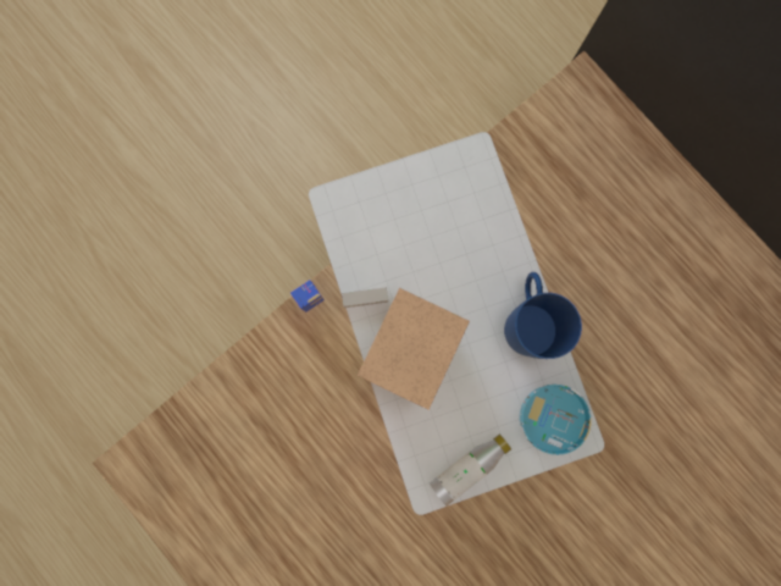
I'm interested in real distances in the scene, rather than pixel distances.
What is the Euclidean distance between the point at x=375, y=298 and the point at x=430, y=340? About 9.2 in.
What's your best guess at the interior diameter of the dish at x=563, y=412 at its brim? About 4.0 in.
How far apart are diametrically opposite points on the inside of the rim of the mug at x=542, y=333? About 3.6 in.
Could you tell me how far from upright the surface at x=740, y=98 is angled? About 0 degrees.
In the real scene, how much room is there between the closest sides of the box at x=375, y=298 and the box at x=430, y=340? About 0.6 in.
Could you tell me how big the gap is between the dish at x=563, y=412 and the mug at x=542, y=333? About 1.8 in.
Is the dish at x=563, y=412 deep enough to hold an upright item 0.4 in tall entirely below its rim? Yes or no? Yes.
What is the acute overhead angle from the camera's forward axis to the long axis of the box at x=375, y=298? About 80 degrees.
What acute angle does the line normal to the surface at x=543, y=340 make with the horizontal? About 89 degrees.
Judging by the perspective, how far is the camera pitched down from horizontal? About 83 degrees.
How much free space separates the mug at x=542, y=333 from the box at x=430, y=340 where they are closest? About 3.1 in.
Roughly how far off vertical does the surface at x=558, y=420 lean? About 90 degrees.
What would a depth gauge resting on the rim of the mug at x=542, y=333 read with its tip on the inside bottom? About 4.5 in.
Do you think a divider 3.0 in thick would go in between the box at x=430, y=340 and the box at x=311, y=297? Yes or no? Yes.
